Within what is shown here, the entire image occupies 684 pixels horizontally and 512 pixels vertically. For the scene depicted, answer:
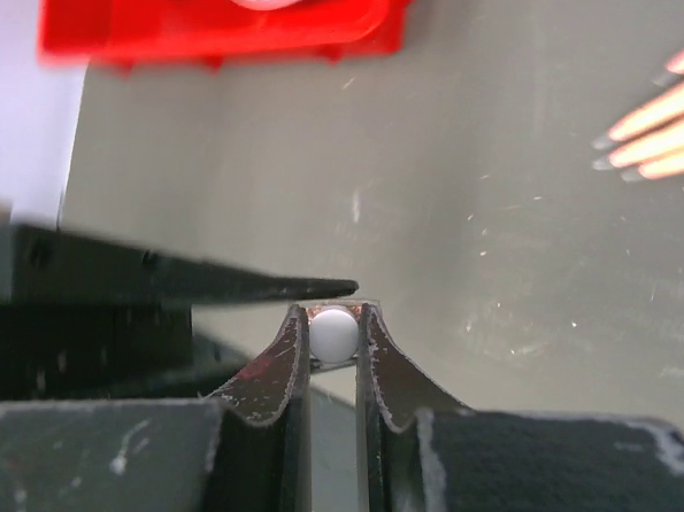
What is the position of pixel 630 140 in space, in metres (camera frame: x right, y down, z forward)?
(0.202, -0.081, 0.308)

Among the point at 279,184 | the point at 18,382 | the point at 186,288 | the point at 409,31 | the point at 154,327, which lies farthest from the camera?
the point at 279,184

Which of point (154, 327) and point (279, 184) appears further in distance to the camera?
point (279, 184)

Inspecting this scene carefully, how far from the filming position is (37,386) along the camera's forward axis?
5.05 inches

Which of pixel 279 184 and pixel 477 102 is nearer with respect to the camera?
pixel 477 102

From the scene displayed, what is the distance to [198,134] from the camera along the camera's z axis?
505mm

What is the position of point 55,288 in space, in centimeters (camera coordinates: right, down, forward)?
(-7.7, 0.9, 12.2)

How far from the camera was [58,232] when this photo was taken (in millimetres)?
124

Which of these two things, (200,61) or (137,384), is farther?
(200,61)

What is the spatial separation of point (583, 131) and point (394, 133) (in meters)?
0.149

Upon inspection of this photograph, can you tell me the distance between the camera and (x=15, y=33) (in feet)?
1.881

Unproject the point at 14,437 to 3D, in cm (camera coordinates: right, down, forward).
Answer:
(-2.4, 1.3, 3.3)

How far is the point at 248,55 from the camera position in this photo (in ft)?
1.527

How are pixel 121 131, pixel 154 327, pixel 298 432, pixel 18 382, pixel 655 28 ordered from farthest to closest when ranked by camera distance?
pixel 121 131 → pixel 655 28 → pixel 154 327 → pixel 18 382 → pixel 298 432

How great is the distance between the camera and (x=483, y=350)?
0.358 m

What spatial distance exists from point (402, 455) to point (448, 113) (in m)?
0.363

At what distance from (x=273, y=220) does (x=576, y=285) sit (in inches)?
11.05

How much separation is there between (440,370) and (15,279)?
321 millimetres

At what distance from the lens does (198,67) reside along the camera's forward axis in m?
0.504

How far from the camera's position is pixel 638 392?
1.008ft

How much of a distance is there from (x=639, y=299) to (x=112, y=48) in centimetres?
51.9

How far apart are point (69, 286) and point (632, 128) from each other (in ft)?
1.112

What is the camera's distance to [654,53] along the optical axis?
0.991 ft
